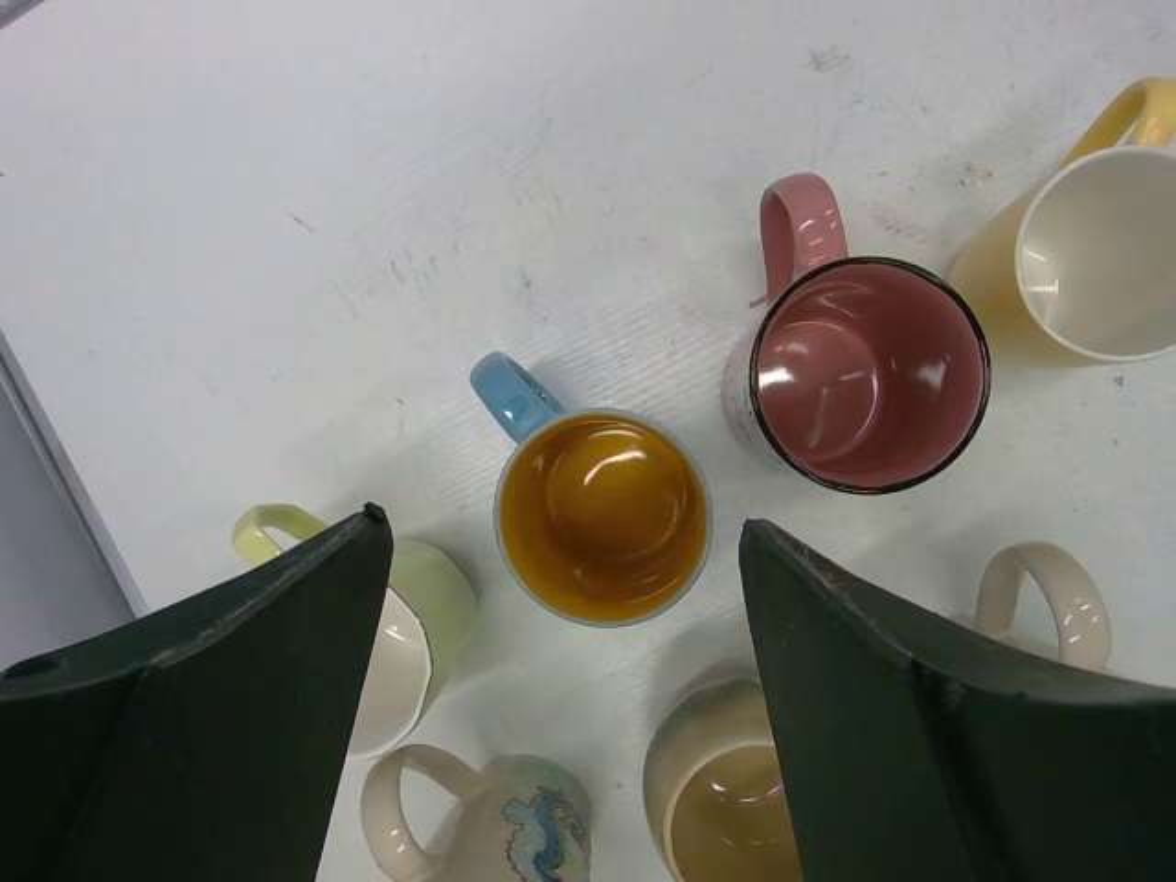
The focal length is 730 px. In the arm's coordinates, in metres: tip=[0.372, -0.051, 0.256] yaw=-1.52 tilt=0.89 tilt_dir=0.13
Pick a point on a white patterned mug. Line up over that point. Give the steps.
White patterned mug: pixel (517, 827)
Going straight down, the gripper lands at: (624, 481)
Offset right in the picture: about -0.042 m
Offset up in the picture: about -0.151 m
Picture right, in the arm's axes = (cos(yaw), sin(yaw)) = (cos(-1.52), sin(-1.52)) = (0.051, -0.999)
Picture up, in the arm's axes = (-sin(yaw), cos(yaw)) = (0.999, 0.051)
Move = offset right * picture right + offset up * picture up = -0.042 * (0.051, -0.999) + (-0.151) * (0.999, 0.051) = (-0.153, 0.034) m
Goal = tip + move = (0.372, -0.051) + (-0.153, 0.034) = (0.219, -0.017) m
Length of the move = sqrt((-0.153)^2 + 0.034^2) = 0.157 m
Lined up already (within 0.02 m)? 0.157 >= 0.02, so no
